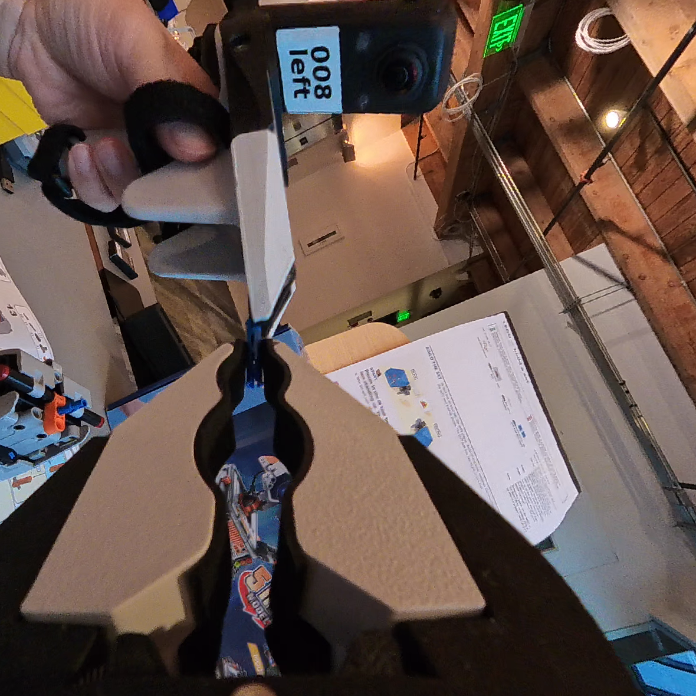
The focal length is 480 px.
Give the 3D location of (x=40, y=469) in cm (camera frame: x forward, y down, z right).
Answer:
(33.3, 9.7, -24.8)

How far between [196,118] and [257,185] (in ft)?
0.13

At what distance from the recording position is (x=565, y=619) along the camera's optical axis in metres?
0.07

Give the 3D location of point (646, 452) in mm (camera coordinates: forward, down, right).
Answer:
(4458, 904, 2379)

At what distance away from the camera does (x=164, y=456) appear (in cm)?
8.4

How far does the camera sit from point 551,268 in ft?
15.28

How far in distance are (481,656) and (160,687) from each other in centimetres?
3.9

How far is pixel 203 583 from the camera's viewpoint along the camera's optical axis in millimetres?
66

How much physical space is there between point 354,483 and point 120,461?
4.3 centimetres

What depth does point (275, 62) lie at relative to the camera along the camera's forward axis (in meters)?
0.19

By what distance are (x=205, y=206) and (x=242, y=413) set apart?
320mm

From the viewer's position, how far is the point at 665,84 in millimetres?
3222

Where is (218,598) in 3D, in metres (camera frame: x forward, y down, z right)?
(0.402, 0.229, -0.122)

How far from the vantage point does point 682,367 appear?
4.12 m

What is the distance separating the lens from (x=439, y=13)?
0.731 feet

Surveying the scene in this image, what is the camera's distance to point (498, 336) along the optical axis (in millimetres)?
723
